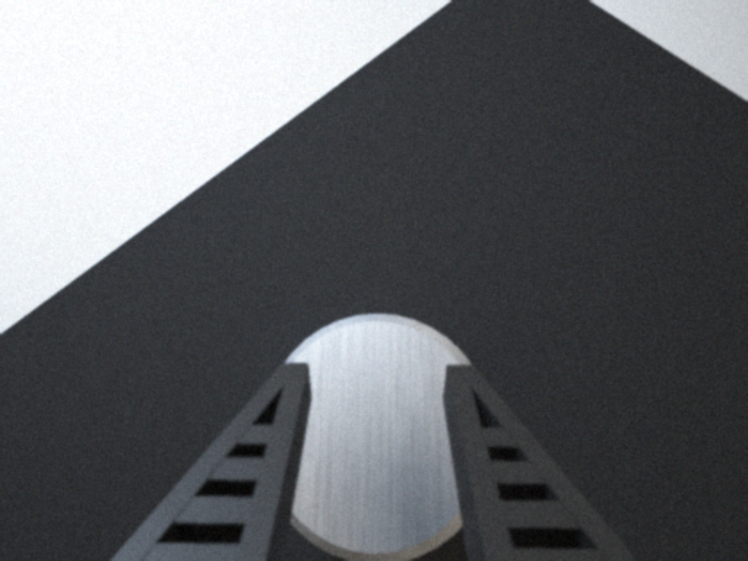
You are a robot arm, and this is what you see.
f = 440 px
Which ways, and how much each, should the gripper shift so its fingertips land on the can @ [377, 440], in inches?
Right 0.0 inches; down 2.6 inches; forward 1.6 inches.
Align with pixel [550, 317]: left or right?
Right.
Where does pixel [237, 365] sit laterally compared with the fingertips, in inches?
Left 2.6 inches.
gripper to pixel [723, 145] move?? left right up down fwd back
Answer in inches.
Right 6.5 inches; up 0.3 inches; forward 6.0 inches.
